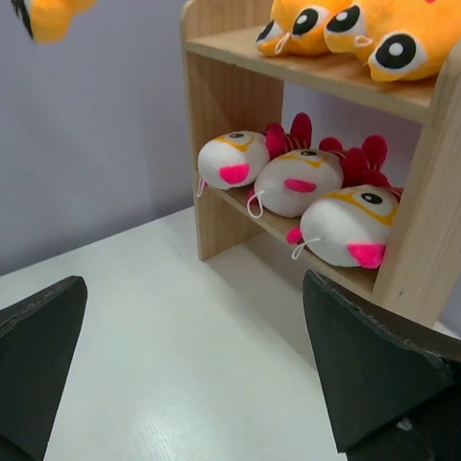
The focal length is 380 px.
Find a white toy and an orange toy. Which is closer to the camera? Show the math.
White toy: pixel (346, 226), depth: about 40.0 cm
Orange toy: pixel (395, 36), depth: about 29.5 cm
Comparison: 29.5 < 40.0
Answer: orange toy
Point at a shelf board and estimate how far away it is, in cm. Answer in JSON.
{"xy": [335, 74], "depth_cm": 36.6}
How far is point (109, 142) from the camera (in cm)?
80.6
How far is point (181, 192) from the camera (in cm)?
96.8
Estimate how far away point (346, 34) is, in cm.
32.4
